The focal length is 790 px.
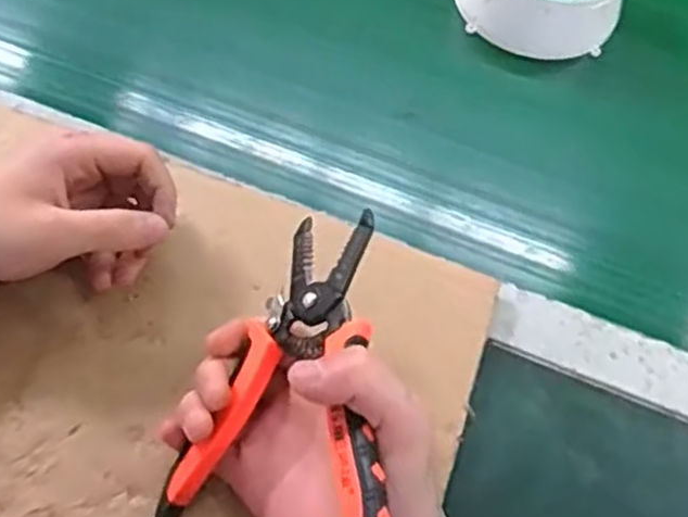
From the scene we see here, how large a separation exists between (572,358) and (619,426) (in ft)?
0.137

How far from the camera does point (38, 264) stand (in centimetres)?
39.3

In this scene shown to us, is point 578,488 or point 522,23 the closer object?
point 578,488

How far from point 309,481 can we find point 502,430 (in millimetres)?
114

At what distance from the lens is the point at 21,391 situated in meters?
0.408

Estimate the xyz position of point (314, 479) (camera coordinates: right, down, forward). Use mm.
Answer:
(-14, 100, 373)

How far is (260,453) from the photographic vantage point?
0.385 m

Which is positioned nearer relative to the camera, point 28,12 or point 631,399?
point 631,399

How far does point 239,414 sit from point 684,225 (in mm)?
326

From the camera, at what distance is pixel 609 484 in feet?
1.387

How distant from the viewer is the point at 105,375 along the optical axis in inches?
16.38

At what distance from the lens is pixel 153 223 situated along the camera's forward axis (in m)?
0.407

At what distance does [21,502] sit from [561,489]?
267 mm

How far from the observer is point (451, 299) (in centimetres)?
44.4

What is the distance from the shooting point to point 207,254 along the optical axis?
1.486 ft

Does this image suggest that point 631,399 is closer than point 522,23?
Yes

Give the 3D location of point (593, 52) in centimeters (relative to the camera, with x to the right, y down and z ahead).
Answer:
(18.7, -15.5, 58.1)

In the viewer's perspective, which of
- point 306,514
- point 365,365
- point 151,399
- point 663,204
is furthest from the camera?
point 663,204

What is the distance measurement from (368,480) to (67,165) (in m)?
0.223

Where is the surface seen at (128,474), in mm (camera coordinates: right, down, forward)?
(-106, 104, 395)

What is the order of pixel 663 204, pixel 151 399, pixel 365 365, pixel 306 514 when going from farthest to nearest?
pixel 663 204 > pixel 151 399 > pixel 306 514 > pixel 365 365

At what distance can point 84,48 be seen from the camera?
0.561m

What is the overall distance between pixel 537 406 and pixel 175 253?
218 mm
